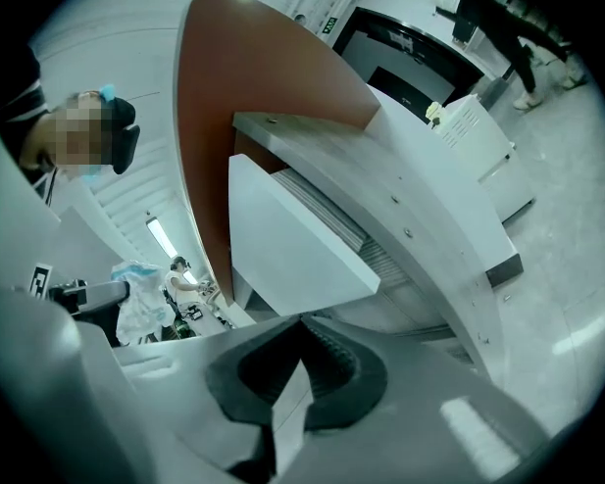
> Estimate the distance between the camera and the point at [169, 228]. Measure in feet.
7.4
> Taking 0.1 feet as the threshold, is the point at [199, 125] beyond it from the camera? Return a boolean.
true
> does the camera sit more than 0.2 feet from the point at [204, 185]
Return a boolean.
true
> Give me the depth of the point at [221, 314]. Measure in feet.
4.9
> Estimate the distance between the camera and the point at [171, 179]. Measure in feet.
5.7
> How far is the point at [173, 196] from where the picture was taken, in feet?
6.4
> distance from camera to the point at [197, 226], in feet?
0.5
